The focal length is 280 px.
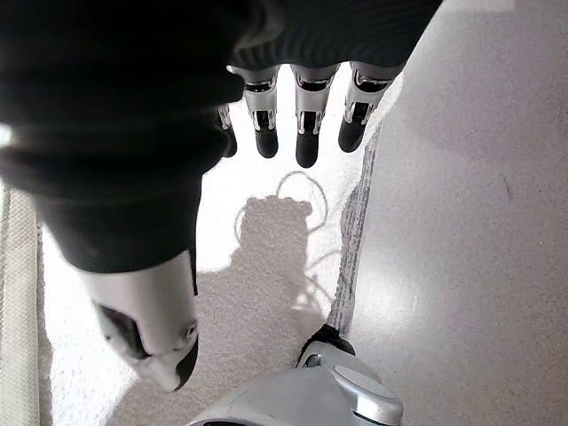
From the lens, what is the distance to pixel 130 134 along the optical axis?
4.6 centimetres

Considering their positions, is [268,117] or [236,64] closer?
[236,64]

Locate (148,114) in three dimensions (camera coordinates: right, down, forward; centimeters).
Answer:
(-2.0, -1.9, 4.6)

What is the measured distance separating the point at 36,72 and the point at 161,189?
0.079 feet

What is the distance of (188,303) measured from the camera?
0.076 meters

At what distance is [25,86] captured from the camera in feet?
0.130

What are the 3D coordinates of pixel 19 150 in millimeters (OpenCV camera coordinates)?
(-41, -12, 45)

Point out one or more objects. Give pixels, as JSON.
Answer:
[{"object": "pale rug", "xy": [265, 267]}]

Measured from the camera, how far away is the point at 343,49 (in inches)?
2.95

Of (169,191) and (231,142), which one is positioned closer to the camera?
(169,191)

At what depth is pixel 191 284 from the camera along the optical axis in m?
0.075

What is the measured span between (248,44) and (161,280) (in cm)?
5.9

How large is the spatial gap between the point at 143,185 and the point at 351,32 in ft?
0.202

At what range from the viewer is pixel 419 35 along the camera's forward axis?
7.4cm

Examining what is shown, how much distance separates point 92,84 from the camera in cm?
4.1

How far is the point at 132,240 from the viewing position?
5.7 cm

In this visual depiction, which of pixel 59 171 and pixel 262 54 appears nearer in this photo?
pixel 59 171
